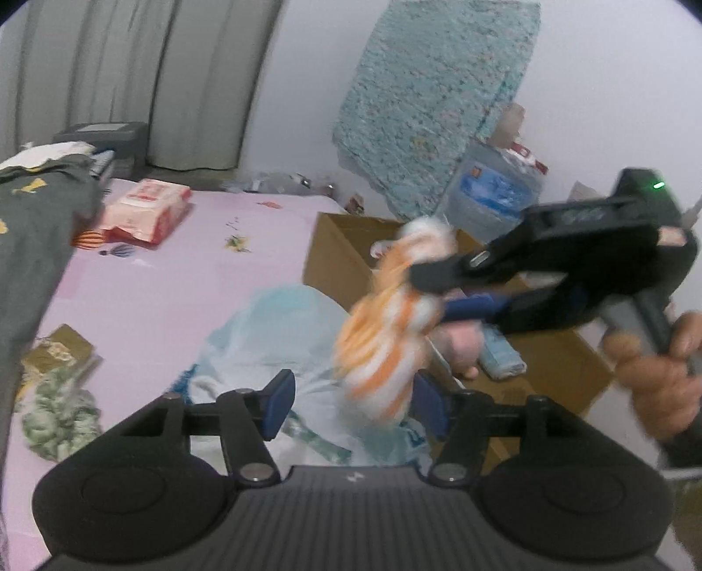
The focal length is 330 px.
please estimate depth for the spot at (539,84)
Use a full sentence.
The z-distance from the camera to the spot at (539,84) is 82.6 cm.

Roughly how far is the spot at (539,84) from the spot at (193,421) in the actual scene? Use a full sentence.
Measured in 3D, the distance from the spot at (539,84) to the spot at (193,421) is 128.5 cm.

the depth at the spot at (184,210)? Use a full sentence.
The range from the camera to the spot at (184,210) is 57.8 cm.

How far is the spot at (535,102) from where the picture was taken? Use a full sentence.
The range from the camera to the spot at (535,102) is 85.6 cm.

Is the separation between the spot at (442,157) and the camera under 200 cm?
yes

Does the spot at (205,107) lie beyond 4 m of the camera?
no

